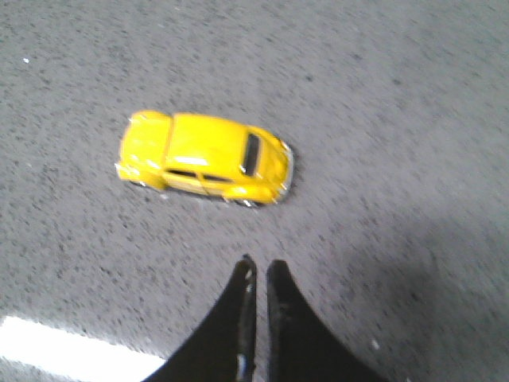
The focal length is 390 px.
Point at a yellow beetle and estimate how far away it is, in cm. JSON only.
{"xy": [206, 157], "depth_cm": 22.3}
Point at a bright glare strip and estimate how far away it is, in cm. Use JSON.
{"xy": [64, 341], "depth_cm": 23.1}
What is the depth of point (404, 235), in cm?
24.1
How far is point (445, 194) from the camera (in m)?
0.249
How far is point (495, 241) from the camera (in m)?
0.237
